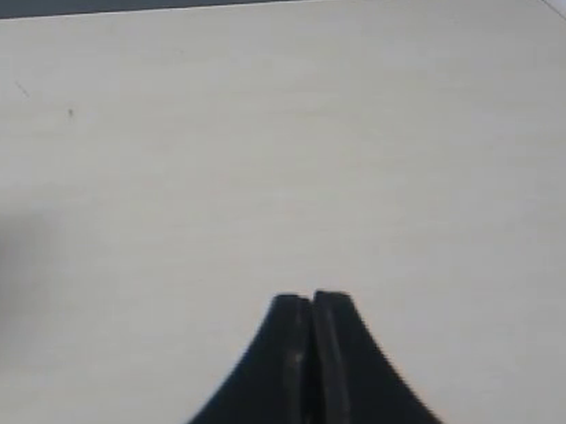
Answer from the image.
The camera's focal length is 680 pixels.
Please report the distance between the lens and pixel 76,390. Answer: From the lens, pixel 76,390 is about 31.8 centimeters away.
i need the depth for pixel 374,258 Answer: From where the picture was taken, pixel 374,258 is about 37.6 centimeters away.
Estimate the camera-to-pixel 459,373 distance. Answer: Relative to the camera, pixel 459,373 sits at a depth of 31.8 centimeters.
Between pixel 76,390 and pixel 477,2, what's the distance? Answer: Going straight from pixel 76,390 to pixel 477,2 covers 51.5 centimeters.
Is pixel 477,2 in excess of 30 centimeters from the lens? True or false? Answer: True.
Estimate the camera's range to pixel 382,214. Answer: From the lens, pixel 382,214 is about 40.4 centimeters away.
